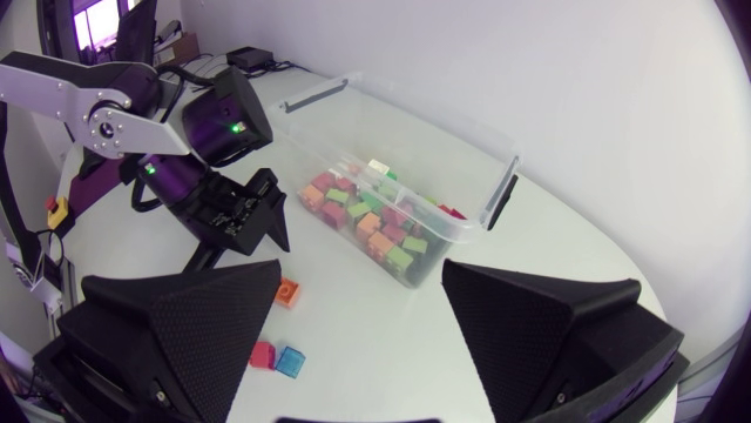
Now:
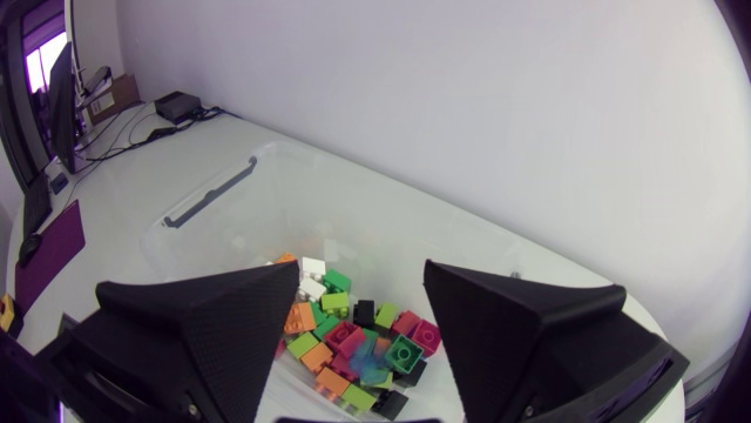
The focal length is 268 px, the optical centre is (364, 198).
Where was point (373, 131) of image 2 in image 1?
[426, 87]
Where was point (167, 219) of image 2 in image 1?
[285, 103]
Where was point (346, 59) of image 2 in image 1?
[409, 29]
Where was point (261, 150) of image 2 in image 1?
[351, 76]
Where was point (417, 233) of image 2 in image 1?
[454, 135]
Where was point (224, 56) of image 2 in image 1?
[300, 19]
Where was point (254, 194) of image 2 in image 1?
[341, 105]
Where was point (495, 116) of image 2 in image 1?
[521, 82]
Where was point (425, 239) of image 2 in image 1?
[459, 139]
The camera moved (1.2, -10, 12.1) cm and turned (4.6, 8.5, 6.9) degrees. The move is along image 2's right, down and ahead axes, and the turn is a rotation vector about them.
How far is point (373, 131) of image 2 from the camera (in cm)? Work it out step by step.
Same point in image 1: (426, 87)
Lens distortion: too large to triangulate
Depth by eye ~ 51.6 cm
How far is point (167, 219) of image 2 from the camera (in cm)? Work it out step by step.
Same point in image 1: (285, 103)
Lens distortion: too large to triangulate
Depth by eye ~ 19.1 cm
